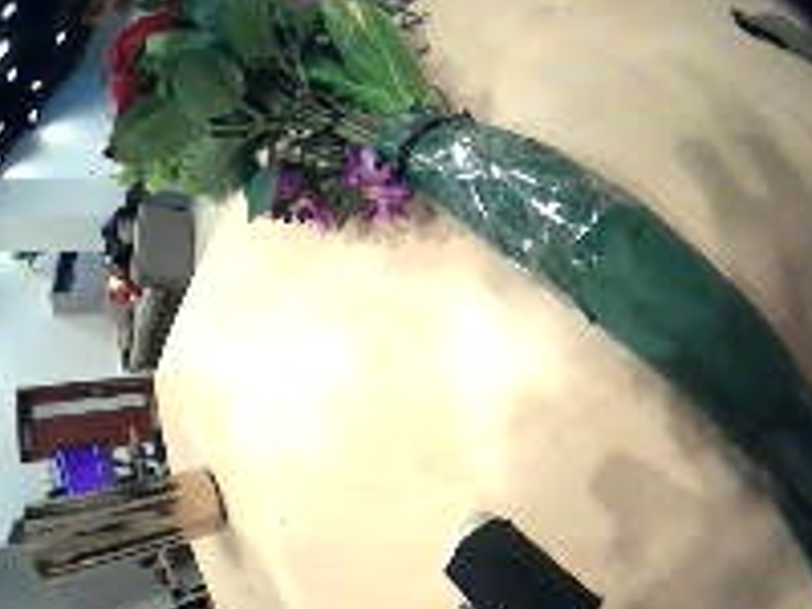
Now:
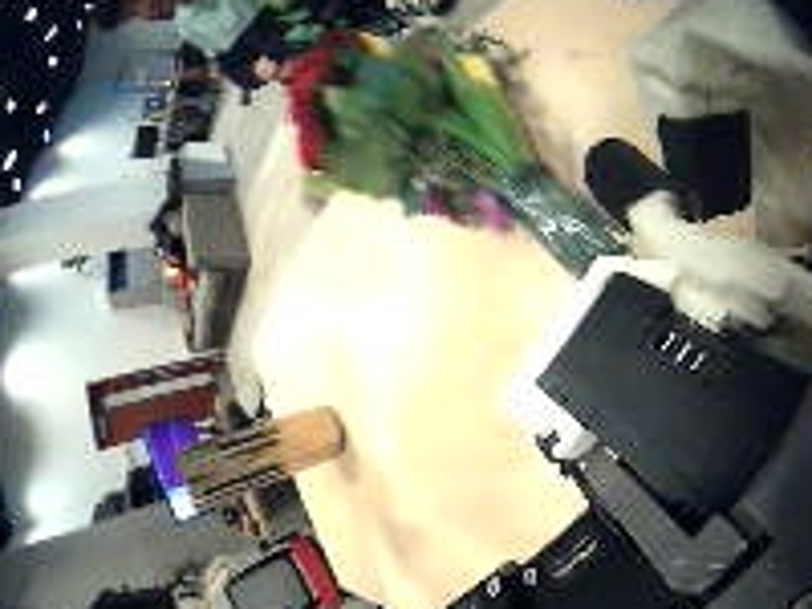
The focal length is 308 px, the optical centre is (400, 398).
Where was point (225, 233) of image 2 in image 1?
[174, 249]
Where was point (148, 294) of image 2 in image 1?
[89, 302]
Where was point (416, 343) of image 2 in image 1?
[288, 415]
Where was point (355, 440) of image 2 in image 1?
[236, 520]
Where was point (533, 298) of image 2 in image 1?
[450, 370]
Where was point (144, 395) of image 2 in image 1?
[73, 410]
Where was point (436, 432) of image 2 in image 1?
[312, 542]
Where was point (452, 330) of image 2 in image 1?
[330, 406]
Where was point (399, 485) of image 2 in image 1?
[279, 589]
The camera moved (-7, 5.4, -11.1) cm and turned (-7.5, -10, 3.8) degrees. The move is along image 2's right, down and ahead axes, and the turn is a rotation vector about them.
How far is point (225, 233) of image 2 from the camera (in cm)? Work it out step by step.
In image 1: (174, 249)
Lens distortion: too large to triangulate
Estimated depth ~ 230.9 cm
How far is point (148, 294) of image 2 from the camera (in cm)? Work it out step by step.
In image 1: (89, 302)
Lens distortion: too large to triangulate
Estimated depth ~ 302.2 cm
